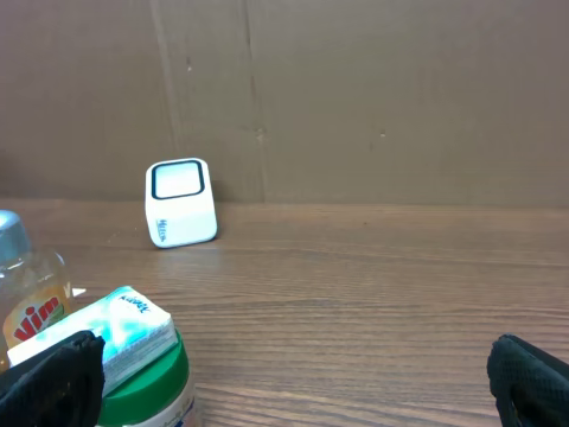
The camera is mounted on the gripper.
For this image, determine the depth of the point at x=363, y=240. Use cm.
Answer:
around 52.2 cm
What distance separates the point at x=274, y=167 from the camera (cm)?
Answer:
around 63.9 cm
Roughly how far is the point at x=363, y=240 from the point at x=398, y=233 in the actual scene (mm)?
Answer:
around 54 mm
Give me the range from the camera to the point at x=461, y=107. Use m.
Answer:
around 0.534 m
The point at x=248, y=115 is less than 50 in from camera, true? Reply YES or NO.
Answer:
YES
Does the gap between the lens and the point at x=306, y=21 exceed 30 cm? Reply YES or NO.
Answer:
YES
